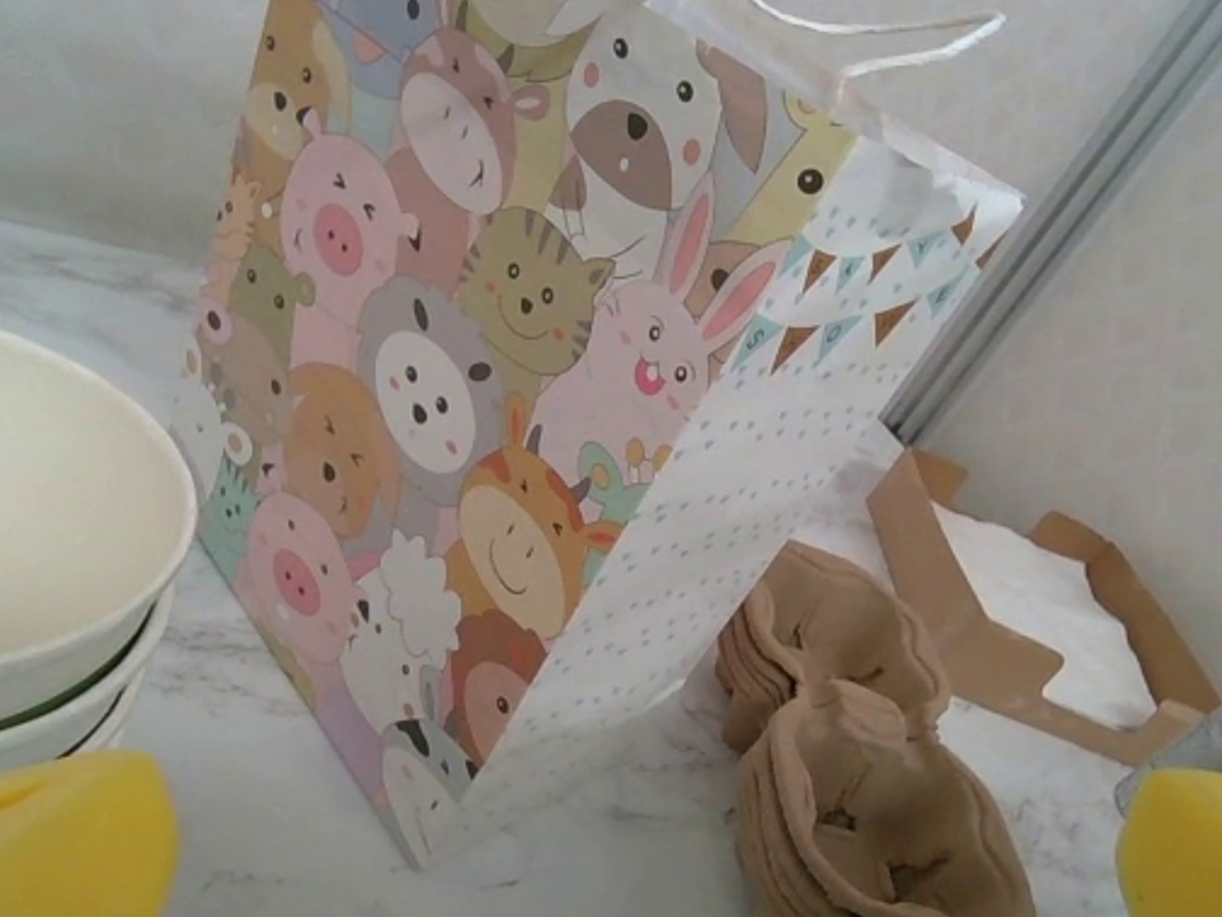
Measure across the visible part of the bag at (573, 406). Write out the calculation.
Real span ≈ 24.3 cm
Endpoints: (201, 318), (835, 469)
Span in the image = √((835 - 201)² + (469 - 318)²) = 652 px
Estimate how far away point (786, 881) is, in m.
0.32
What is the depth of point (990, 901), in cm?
35.0
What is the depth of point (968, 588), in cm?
57.3
